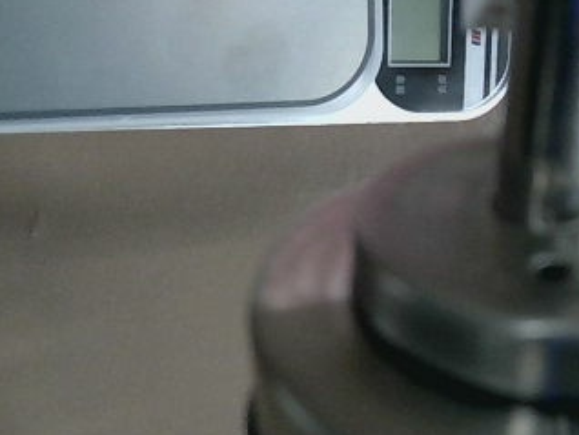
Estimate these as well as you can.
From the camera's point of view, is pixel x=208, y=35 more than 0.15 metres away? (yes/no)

Yes.

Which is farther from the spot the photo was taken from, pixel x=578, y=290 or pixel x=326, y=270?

pixel x=326, y=270

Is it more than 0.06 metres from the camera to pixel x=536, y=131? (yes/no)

Yes.

